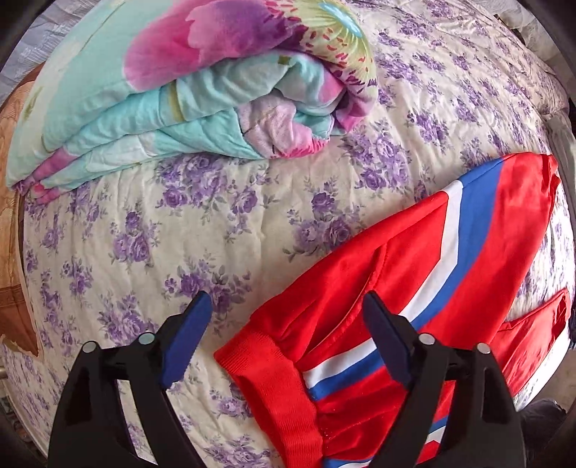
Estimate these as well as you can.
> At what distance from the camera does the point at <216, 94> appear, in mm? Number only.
112
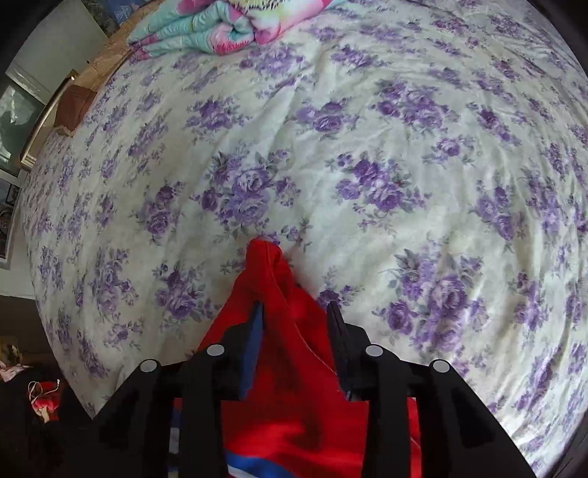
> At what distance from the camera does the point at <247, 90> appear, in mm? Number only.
185
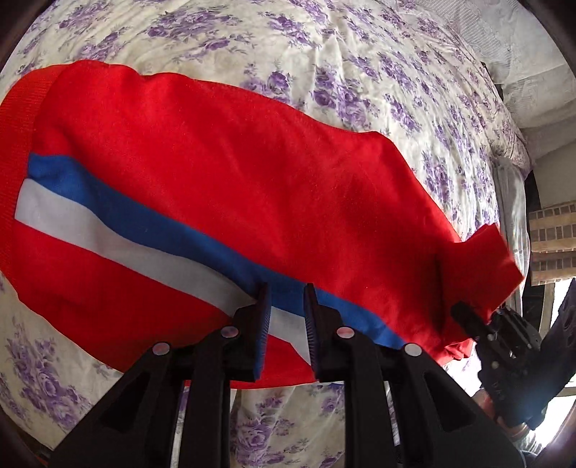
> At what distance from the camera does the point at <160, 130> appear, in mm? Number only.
75
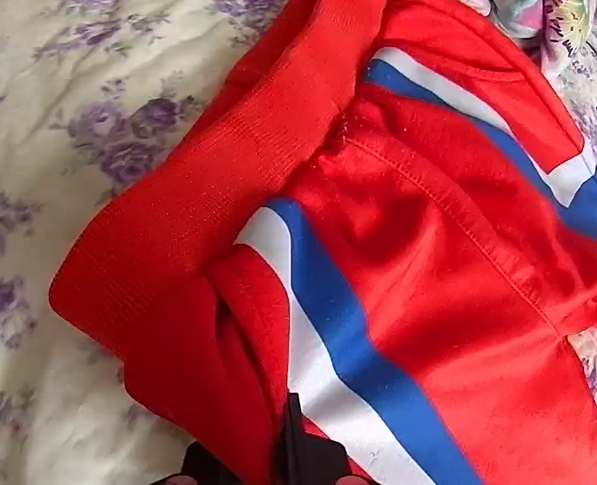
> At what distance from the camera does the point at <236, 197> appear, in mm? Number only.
134
